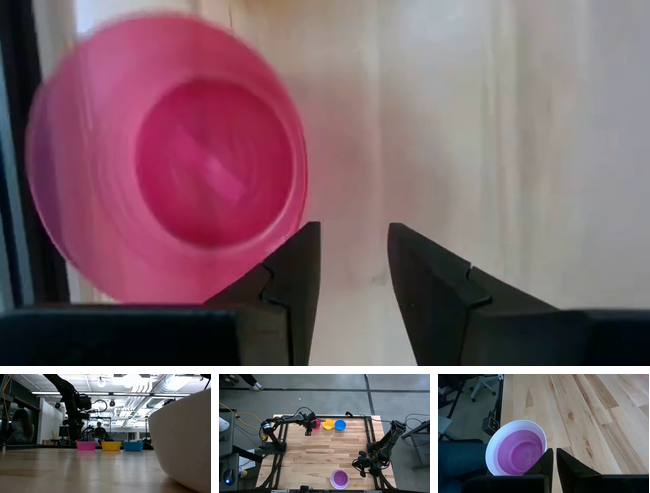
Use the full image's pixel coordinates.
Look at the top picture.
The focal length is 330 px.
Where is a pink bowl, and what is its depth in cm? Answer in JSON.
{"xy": [166, 157], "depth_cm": 17.5}
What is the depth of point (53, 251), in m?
0.192
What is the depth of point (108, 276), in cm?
15.9
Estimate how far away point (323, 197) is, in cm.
16.8
